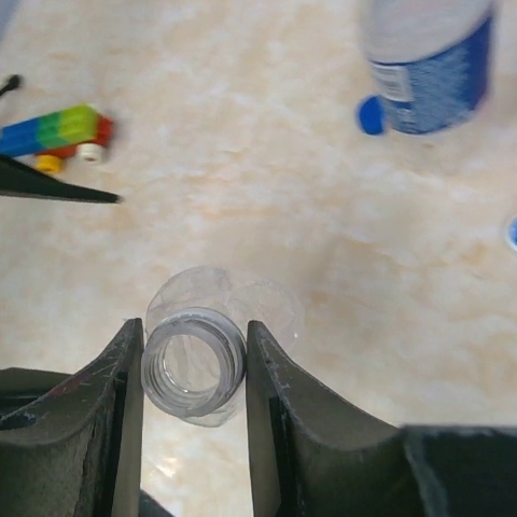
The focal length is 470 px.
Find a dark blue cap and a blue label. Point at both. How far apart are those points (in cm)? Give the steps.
Dark blue cap: at (367, 126), depth ≈ 37.2 cm
Blue label: at (434, 86), depth ≈ 24.4 cm
Offset across the image ≈ 1.8 cm
Depth offset = 37.2 - 24.4 = 12.8 cm
Distance = sqrt(offset across the image^2 + depth offset^2) = sqrt(1.8^2 + 12.8^2) = 12.9 cm
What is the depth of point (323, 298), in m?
0.362
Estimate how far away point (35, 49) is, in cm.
62.9
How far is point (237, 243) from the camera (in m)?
0.410
